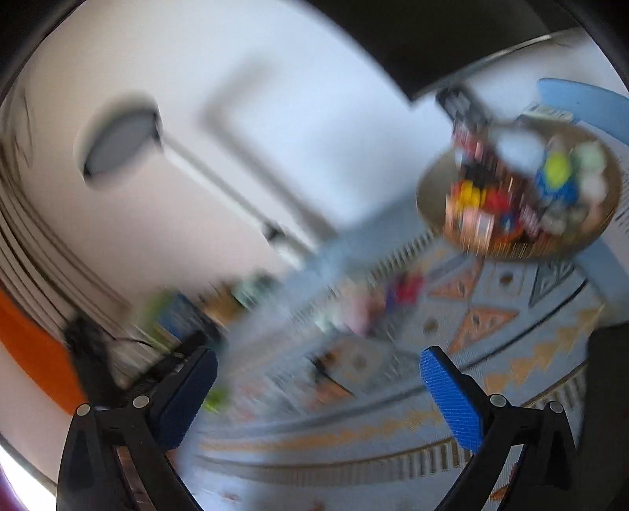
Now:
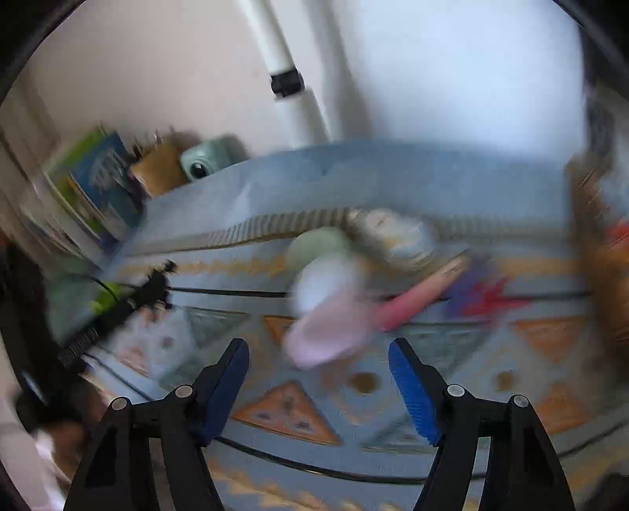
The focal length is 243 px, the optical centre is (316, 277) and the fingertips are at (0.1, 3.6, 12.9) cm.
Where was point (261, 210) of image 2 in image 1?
[297, 310]
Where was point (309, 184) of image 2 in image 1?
[315, 285]
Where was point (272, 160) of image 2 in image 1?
[289, 279]
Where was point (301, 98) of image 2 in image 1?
[283, 239]
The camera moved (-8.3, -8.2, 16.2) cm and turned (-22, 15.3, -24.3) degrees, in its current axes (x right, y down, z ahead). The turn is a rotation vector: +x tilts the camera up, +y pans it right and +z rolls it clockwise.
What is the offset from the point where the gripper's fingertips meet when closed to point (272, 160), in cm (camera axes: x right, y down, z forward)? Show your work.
In image 1: (289, 279)
Lens distortion: too large to triangulate
Depth ≈ 26.9 cm
Right of the camera ≈ -5.4 cm
Down from the camera ≈ -14.2 cm
Offset = (right, down, depth) - fingertips = (-5.4, -14.2, 26.9) - (0.1, 3.6, 12.9) = (-5.5, -17.8, 14.0) cm
Between the fingers? no
